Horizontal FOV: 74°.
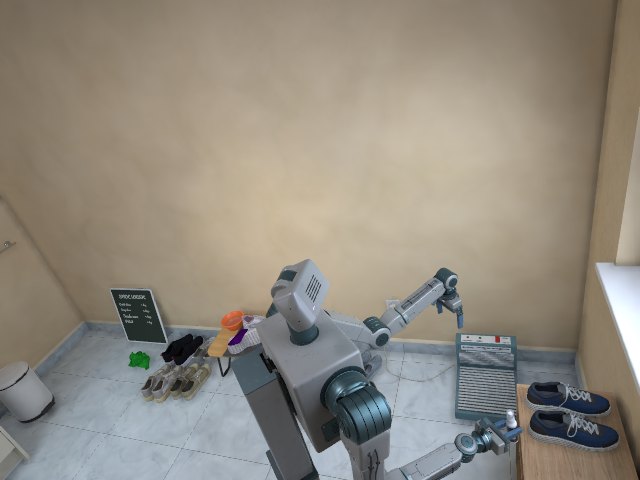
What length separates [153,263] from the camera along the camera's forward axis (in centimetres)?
307.2

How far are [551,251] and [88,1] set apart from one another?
8.535 feet

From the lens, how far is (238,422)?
261.4cm

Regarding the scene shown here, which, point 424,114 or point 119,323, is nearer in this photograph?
point 424,114

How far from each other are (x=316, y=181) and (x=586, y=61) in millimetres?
1283

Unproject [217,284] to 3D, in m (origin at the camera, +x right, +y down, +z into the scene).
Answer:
(-0.717, 0.311, 2.990)

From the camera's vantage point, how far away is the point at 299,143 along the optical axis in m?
2.196

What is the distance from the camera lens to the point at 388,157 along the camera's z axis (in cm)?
209.3

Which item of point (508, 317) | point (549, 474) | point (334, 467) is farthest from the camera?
point (508, 317)

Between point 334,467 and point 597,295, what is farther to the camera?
point 334,467

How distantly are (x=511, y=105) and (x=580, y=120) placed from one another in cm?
27.7

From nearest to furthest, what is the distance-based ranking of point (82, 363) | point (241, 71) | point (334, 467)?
point (241, 71) < point (334, 467) < point (82, 363)

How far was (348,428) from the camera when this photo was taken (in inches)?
37.67

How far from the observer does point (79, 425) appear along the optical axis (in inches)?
113.57

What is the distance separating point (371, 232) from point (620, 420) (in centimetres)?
134.1

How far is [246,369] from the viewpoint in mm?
1117

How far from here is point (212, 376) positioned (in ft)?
9.826

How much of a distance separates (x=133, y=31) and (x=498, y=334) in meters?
2.559

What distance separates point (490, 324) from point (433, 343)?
376 mm

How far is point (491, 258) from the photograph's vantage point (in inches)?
87.80

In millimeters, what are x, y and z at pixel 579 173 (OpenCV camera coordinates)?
(1136, -291, 1869)

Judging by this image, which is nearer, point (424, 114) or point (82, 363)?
point (424, 114)

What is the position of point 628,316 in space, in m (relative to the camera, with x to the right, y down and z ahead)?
(1.027, 0.255, 1.422)
